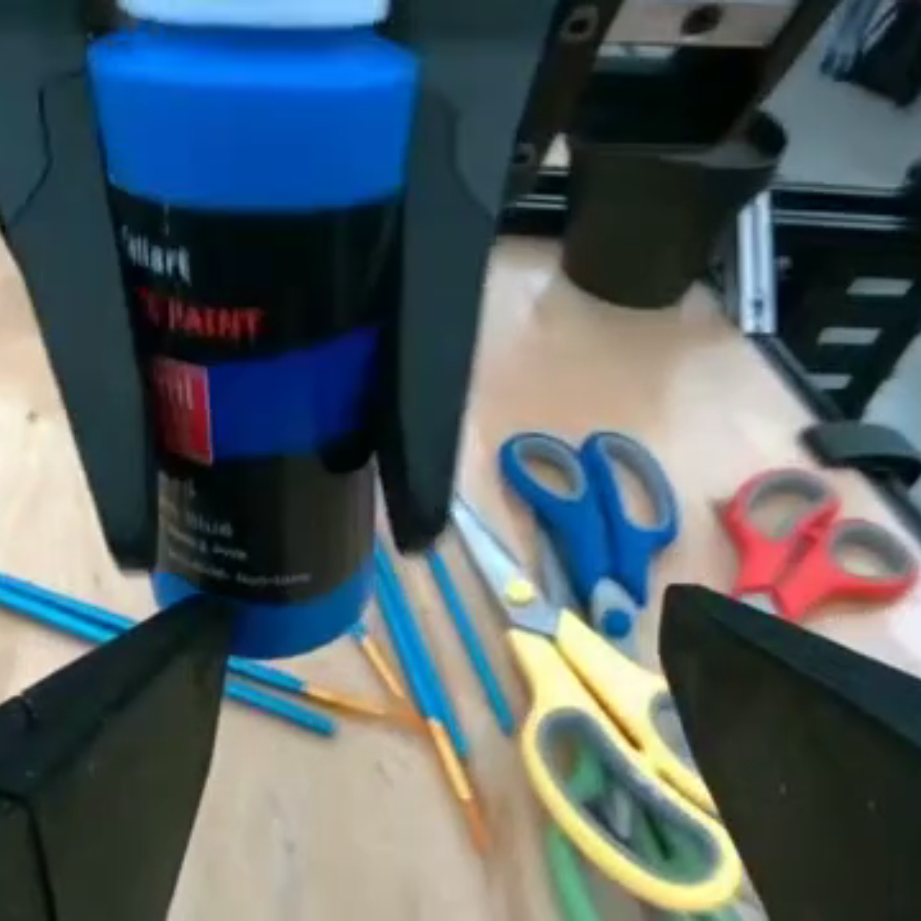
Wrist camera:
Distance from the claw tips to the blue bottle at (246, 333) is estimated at 5 cm.
